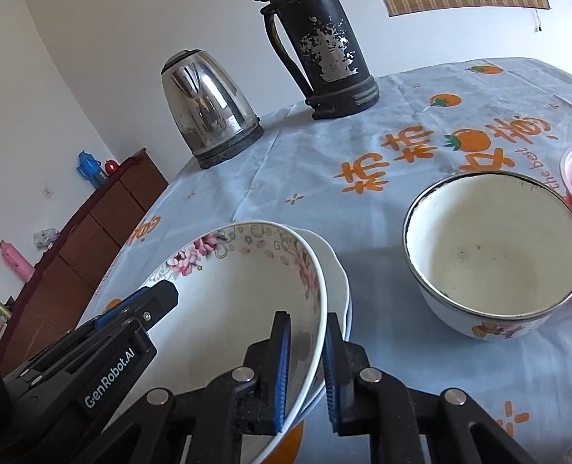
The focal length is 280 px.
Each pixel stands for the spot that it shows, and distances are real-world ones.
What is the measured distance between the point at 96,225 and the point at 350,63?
6.523 ft

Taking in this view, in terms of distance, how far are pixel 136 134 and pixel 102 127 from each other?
0.444m

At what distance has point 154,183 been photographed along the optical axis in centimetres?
227.6

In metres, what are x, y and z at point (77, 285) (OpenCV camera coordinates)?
(-1.418, 0.331, 1.481)

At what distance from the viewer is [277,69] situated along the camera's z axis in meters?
1.570

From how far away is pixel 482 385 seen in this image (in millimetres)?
100

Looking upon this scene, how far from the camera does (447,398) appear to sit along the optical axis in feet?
0.192

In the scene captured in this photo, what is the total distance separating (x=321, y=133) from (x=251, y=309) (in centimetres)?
33.5

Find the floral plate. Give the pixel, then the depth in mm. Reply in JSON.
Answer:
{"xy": [250, 281], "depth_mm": 179}

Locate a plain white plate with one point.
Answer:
(338, 276)

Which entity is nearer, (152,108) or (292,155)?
(292,155)

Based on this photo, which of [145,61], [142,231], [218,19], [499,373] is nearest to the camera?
[499,373]

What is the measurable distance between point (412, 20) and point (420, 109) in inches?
56.04

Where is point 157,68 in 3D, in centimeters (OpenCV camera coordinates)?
(-96.7, -122.7, 165.7)

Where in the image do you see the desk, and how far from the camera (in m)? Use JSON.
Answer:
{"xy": [390, 154], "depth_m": 0.293}

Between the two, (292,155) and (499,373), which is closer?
(499,373)

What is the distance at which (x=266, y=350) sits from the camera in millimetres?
93

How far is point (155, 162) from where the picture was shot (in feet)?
7.552

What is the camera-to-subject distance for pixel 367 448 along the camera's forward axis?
10.5 cm

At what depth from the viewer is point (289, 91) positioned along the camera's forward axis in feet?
5.455
